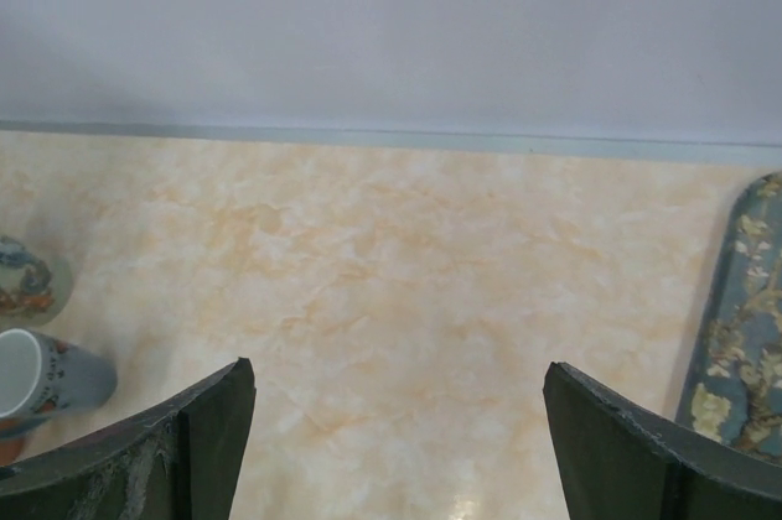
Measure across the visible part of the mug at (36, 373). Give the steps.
True span ≈ 7.4 cm
Opposite edges: (20, 329), (53, 416)
Apparent span = √((53 − 20)² + (416 − 329)²) = 93 px
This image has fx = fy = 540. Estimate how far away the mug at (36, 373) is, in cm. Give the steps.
Depth = focal length × true span ÷ apparent span = 540 × 7.4 ÷ 93 = 43.0 cm
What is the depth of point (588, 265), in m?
0.404
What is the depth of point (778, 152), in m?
0.391
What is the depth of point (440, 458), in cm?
39.3
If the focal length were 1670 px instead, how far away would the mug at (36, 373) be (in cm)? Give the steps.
Depth = focal length × true span ÷ apparent span = 1670 × 7.4 ÷ 93 = 132.9 cm
